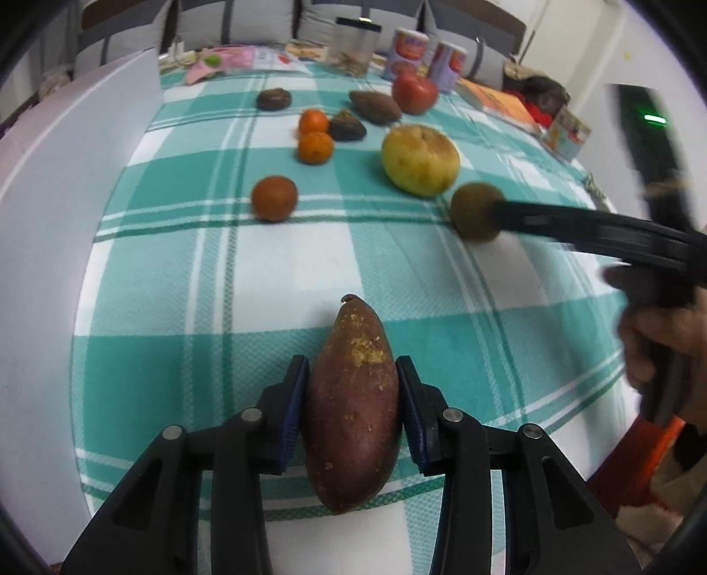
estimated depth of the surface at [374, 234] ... 18.6 centimetres
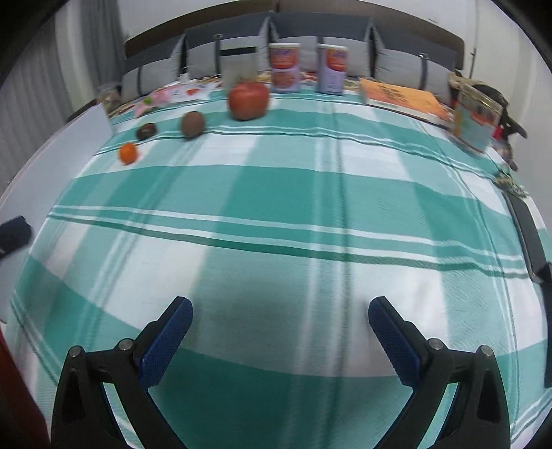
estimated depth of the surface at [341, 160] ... 21.1 centimetres
